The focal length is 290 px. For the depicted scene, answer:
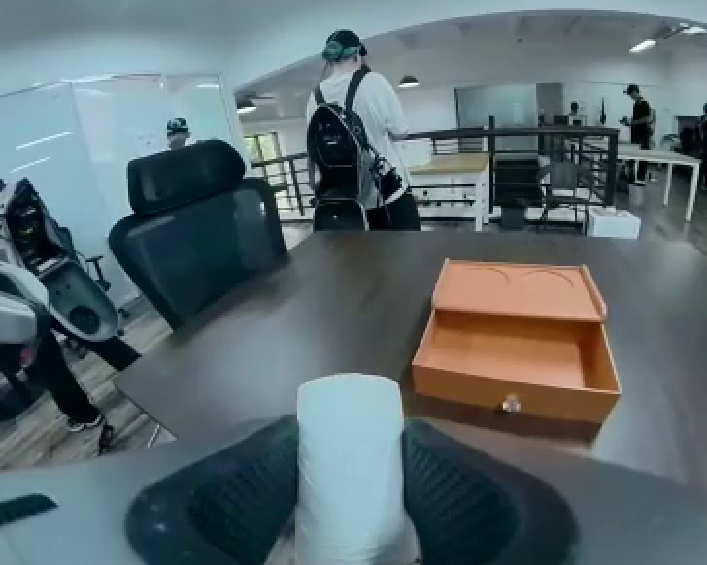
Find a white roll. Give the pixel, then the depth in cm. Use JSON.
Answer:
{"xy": [354, 470], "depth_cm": 9.9}

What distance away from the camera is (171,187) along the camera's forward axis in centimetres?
71.2

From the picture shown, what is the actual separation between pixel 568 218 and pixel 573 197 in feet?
0.708

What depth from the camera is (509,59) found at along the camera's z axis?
366.4cm

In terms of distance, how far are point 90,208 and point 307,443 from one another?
3566 mm

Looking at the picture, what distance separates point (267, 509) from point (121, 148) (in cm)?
382.1

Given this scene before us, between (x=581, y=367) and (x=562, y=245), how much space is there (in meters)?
0.451

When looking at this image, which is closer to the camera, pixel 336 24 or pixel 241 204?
pixel 241 204

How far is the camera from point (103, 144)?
2.347 m

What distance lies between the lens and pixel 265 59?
3344mm

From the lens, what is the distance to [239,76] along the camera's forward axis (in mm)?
3586

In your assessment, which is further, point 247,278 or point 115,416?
point 115,416

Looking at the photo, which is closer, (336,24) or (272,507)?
(272,507)

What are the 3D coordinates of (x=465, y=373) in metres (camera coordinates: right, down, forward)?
(0.131, 0.107, 0.324)

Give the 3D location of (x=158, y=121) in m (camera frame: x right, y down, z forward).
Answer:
(-2.325, -1.933, 2.843)

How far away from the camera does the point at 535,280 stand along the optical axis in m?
0.434

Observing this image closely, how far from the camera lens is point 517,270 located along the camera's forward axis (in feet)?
1.523

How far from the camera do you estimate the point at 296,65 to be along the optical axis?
10.892 feet

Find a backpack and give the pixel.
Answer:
(354,138)
